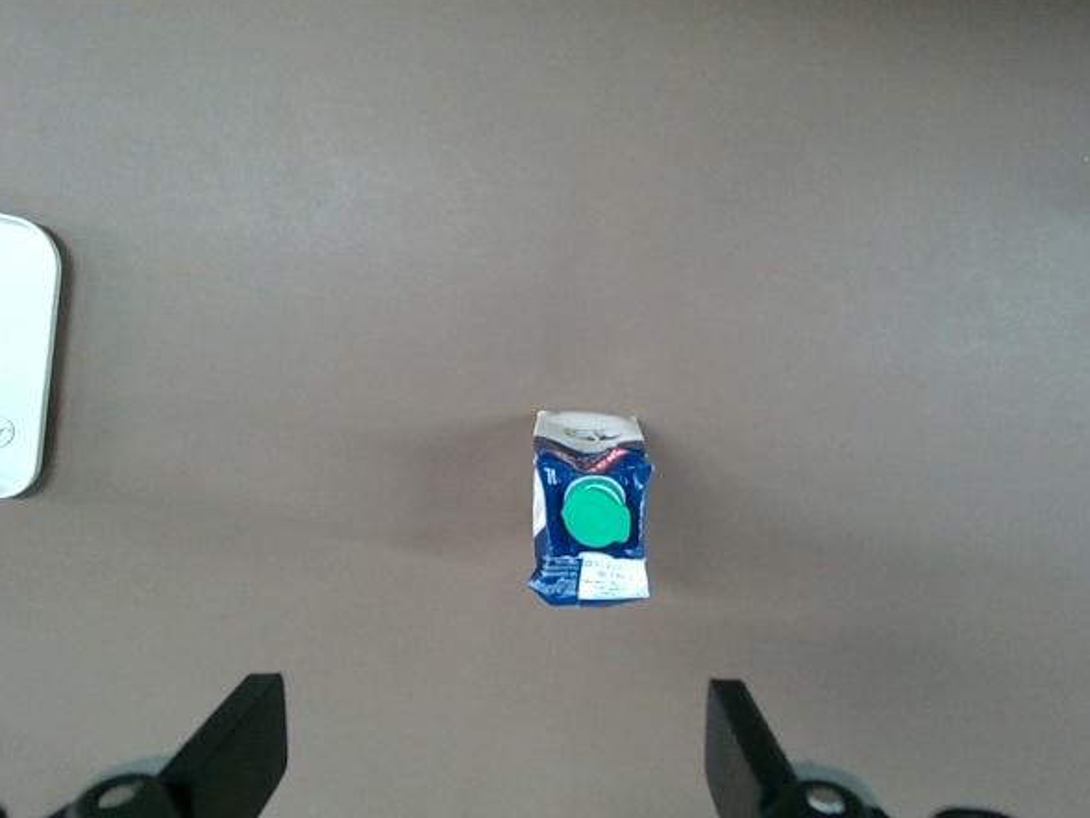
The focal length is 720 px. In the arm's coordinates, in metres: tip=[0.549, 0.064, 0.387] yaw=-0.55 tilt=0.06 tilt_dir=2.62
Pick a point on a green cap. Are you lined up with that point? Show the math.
Green cap: at (596, 517)
Going straight down, the gripper lands at: (548, 508)
Offset right in the image ≈ 0.024 m
Offset up in the image ≈ -0.003 m
Image right, in the arm's axes = (cos(yaw), sin(yaw)) = (cos(-0.55), sin(-0.55)) = (0.853, -0.523)
Image up, in the arm's axes = (-sin(yaw), cos(yaw)) = (0.523, 0.853)
Move = offset right × image right + offset up × image up = 0.024 × (0.853, -0.523) + (-0.003) × (0.523, 0.853) = (0.019, -0.015) m
Target = tip + move = (0.549, 0.064) + (0.019, -0.015) = (0.568, 0.049) m
Length of the move = √(0.019² + (-0.015)²) = 0.024 m
Lined up (within 0.02 m)? 0.024 ≥ 0.02, so no
